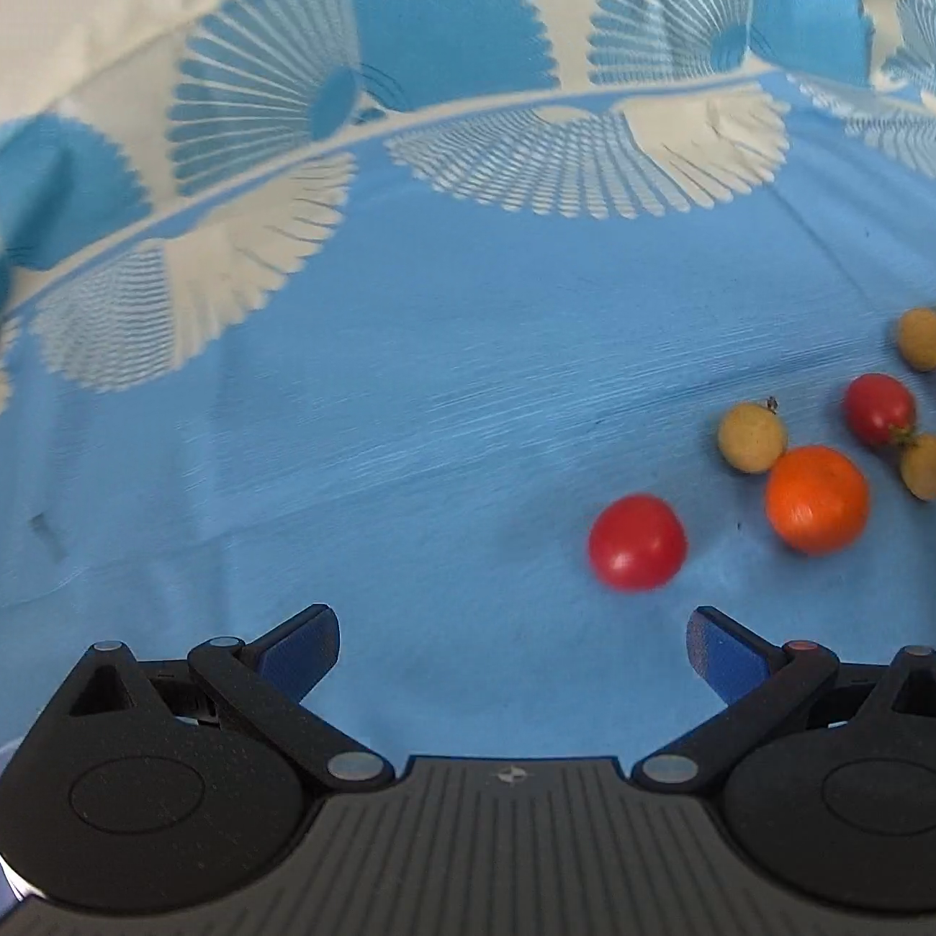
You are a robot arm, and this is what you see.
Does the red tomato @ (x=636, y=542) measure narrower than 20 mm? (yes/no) no
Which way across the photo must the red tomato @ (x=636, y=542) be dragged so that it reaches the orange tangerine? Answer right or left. right
